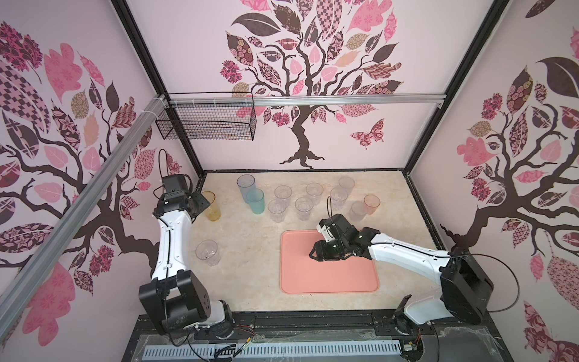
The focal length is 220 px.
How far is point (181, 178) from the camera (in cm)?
63.9
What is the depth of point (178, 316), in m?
0.427
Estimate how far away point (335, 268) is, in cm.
88.7
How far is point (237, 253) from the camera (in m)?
0.929
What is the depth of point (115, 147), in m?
0.682
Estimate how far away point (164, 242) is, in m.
0.475
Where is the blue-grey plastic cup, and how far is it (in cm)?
(246, 183), 104.3 cm
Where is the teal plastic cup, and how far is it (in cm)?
(256, 197), 108.3 cm
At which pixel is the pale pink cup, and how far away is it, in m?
(359, 211), 1.051 m
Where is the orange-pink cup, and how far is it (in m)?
(372, 202), 1.006 m
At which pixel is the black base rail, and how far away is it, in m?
(153, 337), 0.748 m
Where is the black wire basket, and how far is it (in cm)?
(237, 121), 81.1 cm
